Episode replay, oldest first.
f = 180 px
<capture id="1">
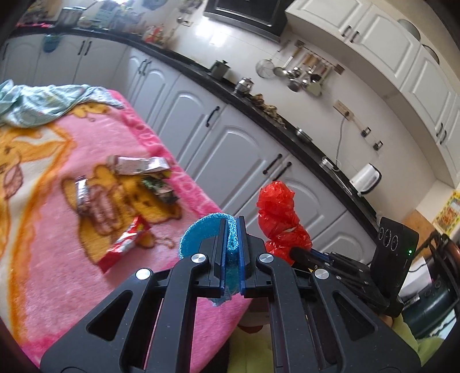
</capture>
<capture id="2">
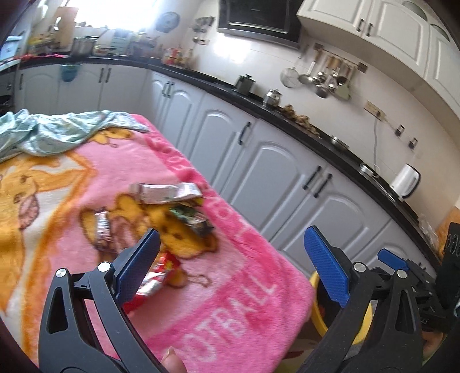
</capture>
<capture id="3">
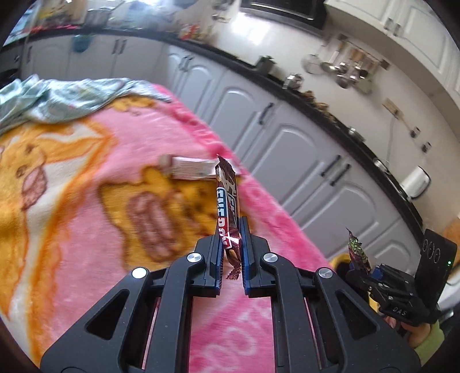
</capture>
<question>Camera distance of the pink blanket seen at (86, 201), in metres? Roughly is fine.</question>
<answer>0.16</answer>
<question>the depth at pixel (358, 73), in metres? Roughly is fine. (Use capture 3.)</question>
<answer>0.79</answer>
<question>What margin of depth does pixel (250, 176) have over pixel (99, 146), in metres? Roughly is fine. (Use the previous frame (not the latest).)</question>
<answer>0.57</answer>
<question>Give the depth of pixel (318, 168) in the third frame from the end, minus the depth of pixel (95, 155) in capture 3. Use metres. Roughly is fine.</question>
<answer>0.50</answer>
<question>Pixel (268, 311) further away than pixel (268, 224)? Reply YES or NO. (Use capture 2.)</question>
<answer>NO.</answer>
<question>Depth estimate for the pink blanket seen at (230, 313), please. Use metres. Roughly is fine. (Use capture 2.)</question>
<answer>0.19</answer>
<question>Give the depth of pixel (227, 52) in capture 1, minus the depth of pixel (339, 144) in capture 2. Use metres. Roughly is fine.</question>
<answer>0.32</answer>
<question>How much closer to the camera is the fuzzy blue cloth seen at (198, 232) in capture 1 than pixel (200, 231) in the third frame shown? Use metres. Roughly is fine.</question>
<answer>0.09</answer>
